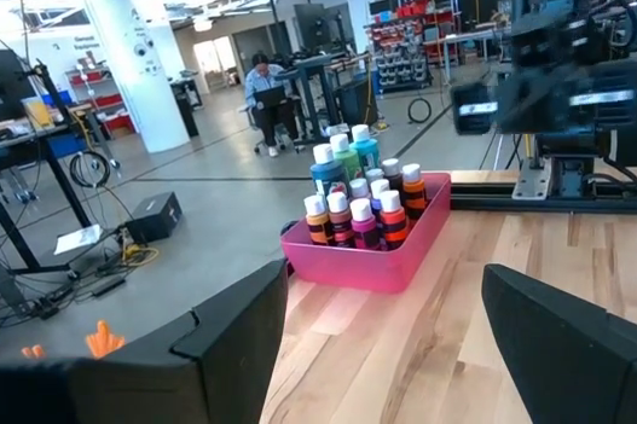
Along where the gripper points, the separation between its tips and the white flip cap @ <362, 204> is 0.41 meters.
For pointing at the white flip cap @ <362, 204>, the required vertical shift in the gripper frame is down.
